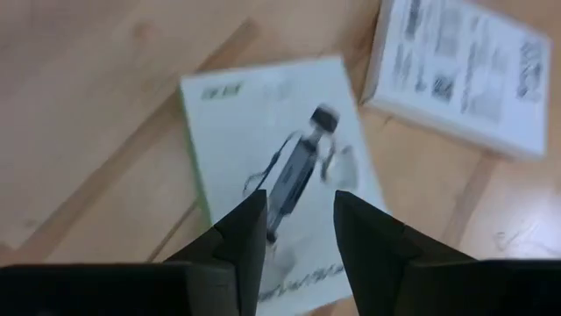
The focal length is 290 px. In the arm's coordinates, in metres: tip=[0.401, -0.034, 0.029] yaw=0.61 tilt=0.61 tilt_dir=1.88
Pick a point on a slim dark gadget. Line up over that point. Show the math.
Slim dark gadget: at (280, 175)
Going straight down, the gripper lands at: (292, 207)
Error right in the image ≈ -0.005 m
Error up in the image ≈ 0.013 m
Image right, in the arm's axes = (cos(yaw), sin(yaw)) = (cos(0.61), sin(0.61)) = (0.820, 0.573)
Image up, in the arm's axes = (-sin(yaw), cos(yaw)) = (-0.573, 0.820)
Move = error right × image right + error up × image up = -0.005 × (0.820, 0.573) + 0.013 × (-0.573, 0.820) = (-0.012, 0.008) m
New position = tip + move = (0.401, -0.034) + (-0.012, 0.008) = (0.389, -0.026) m
Length of the move = √((-0.012)² + 0.008²) = 0.014 m
Already lined up (within 0.02 m)? 0.014 < 0.02, so yes
